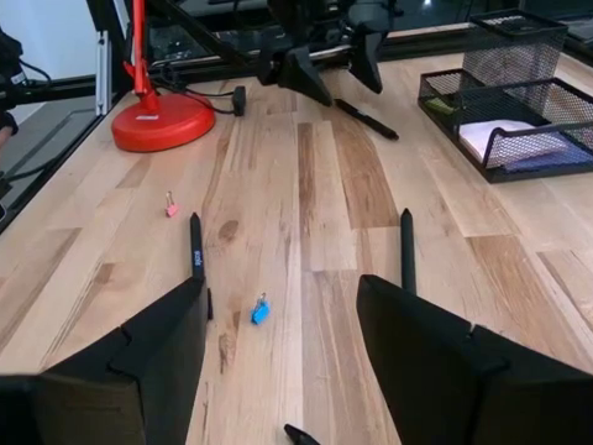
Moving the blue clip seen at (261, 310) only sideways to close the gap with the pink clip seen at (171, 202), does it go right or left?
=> left
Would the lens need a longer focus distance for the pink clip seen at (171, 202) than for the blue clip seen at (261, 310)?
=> yes
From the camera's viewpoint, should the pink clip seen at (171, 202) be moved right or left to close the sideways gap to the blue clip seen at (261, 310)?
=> right
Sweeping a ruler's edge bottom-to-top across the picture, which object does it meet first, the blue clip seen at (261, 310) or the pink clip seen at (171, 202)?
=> the blue clip
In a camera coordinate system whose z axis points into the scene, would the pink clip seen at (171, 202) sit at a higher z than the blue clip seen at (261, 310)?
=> yes
